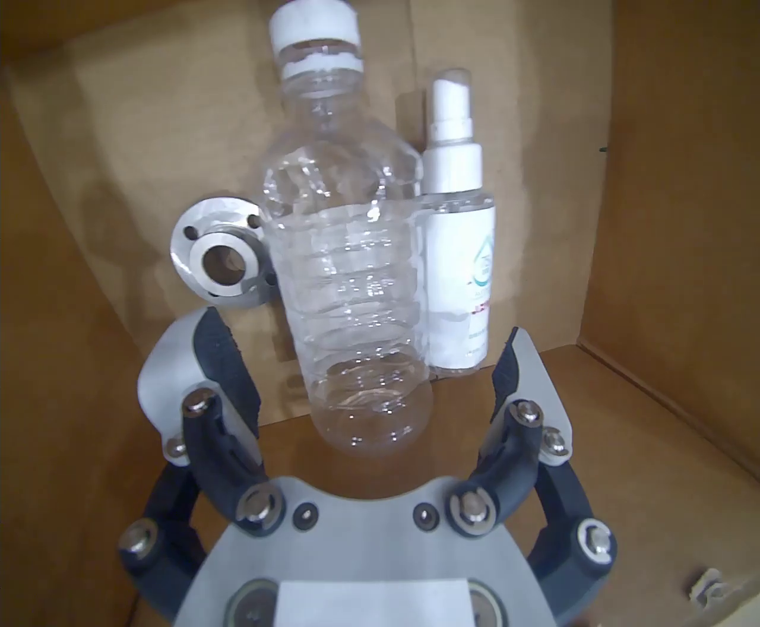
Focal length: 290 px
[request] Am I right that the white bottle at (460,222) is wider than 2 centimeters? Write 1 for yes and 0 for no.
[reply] 1
